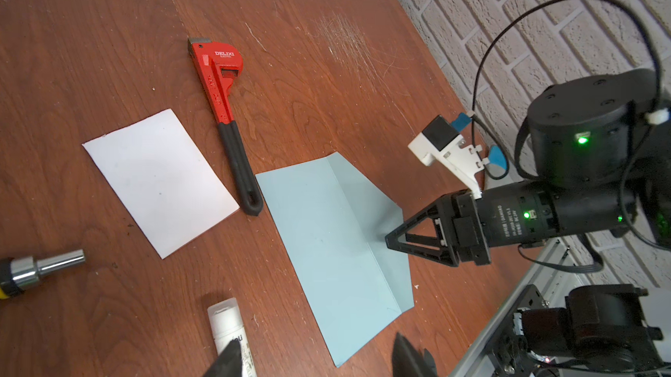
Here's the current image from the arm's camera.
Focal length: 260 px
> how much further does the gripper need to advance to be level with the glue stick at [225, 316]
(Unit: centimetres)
9.8 cm.
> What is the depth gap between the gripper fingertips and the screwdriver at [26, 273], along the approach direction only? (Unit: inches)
3.2 in or so.
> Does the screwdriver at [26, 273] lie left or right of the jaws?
The screwdriver at [26, 273]? left.
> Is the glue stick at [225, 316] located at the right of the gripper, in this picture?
no
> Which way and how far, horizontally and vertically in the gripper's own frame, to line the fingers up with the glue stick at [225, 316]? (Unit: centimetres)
To line the gripper up with the glue stick at [225, 316] in its own frame, it should move 7.9 cm to the left and 9.4 cm down.
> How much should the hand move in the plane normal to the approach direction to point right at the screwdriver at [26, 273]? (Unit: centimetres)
It's 20.3 cm to the left and 3.4 cm down.
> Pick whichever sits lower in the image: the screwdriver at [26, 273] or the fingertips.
The fingertips are lower in the image.
